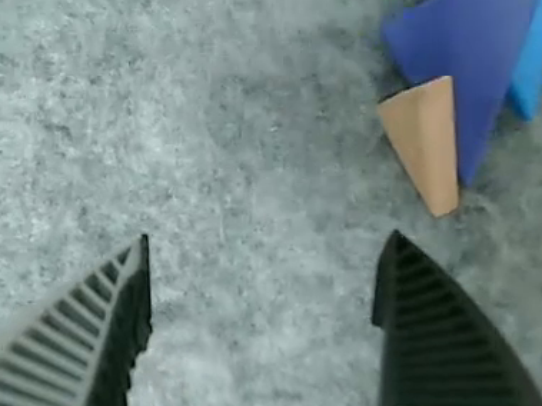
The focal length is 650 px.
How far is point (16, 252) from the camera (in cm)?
17.5
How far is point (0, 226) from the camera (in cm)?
17.5
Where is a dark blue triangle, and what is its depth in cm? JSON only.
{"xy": [471, 37], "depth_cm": 15.3}
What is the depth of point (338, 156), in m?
0.171
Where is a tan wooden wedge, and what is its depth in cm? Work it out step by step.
Location: (424, 137)
Edge pixels: (394, 148), (455, 145)
Span in the image = √((455 - 394)² + (148 - 145)²) = 61 px
Real span ≈ 1.6 cm
Depth = focal length · real span / span in the image = 650 · 1.6 / 61 = 17.0 cm
